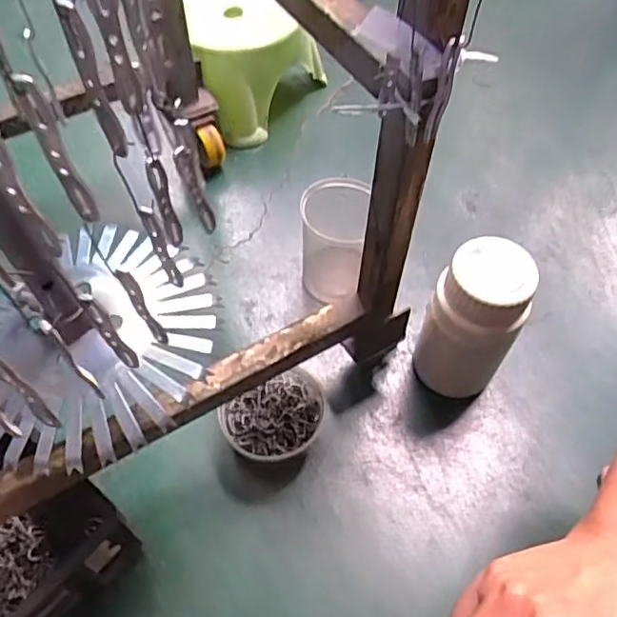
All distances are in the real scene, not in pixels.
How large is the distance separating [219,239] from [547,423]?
19.28 inches

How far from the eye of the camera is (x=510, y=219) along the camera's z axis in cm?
85.4

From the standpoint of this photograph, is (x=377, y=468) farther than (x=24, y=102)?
Yes

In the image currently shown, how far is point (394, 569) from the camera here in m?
0.618

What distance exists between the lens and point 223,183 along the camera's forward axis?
90.6 centimetres

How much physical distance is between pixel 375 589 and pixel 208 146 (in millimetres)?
637

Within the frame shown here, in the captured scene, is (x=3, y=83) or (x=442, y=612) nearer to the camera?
(x=3, y=83)

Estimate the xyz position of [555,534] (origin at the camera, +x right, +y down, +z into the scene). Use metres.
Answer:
(0.264, 0.242, 0.637)

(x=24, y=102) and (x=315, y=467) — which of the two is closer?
(x=24, y=102)

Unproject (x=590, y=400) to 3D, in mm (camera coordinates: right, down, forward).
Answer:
(340, 111, 718)

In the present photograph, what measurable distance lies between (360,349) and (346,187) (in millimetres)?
204

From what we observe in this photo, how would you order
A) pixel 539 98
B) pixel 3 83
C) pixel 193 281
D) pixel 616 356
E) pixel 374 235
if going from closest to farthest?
pixel 3 83 < pixel 193 281 < pixel 374 235 < pixel 616 356 < pixel 539 98

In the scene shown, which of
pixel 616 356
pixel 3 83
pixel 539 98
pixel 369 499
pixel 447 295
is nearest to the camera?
pixel 3 83

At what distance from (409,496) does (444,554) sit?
0.068 meters

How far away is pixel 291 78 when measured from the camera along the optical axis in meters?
0.999

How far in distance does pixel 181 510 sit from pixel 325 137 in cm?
57.8

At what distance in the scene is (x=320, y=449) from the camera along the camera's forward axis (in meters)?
0.686

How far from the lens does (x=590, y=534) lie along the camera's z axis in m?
0.272

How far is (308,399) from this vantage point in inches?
26.06

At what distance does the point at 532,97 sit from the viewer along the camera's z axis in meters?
1.103

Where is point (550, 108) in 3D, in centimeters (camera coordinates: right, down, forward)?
(46.3, -38.3, 113.8)

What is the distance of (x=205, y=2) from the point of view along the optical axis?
91.1 cm

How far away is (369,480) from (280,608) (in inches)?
6.37
